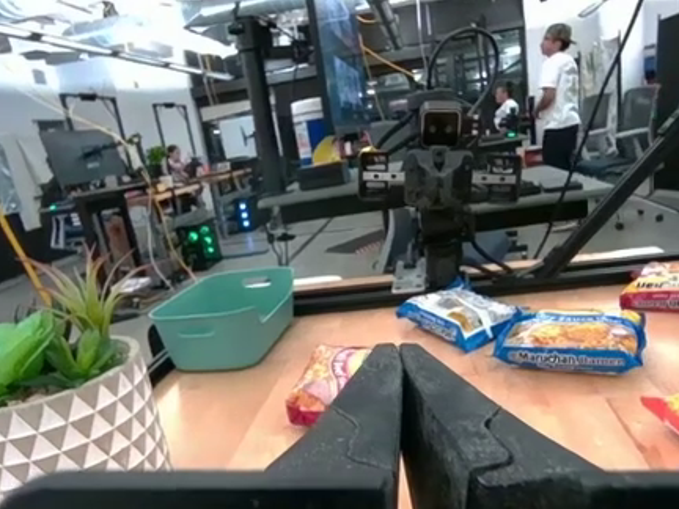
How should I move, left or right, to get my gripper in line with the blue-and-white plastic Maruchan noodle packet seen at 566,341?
right
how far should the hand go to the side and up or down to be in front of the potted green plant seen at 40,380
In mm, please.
217 to the left and 116 down
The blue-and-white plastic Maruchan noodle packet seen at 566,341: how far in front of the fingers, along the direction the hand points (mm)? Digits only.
342
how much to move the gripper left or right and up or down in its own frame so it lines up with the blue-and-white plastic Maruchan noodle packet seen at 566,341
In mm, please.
190 to the right and 160 down
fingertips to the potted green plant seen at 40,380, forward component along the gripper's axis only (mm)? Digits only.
192
